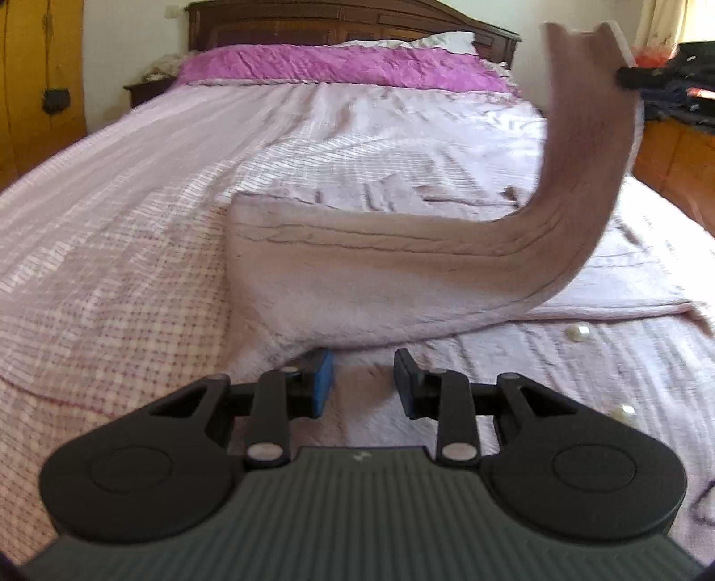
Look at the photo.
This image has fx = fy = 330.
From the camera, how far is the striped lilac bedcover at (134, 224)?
Estimated at 253 mm.

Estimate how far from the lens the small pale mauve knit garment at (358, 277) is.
I'd say 191 mm.

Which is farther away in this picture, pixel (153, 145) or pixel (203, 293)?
It would be pixel (153, 145).

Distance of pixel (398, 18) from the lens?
Close to 1591 mm.

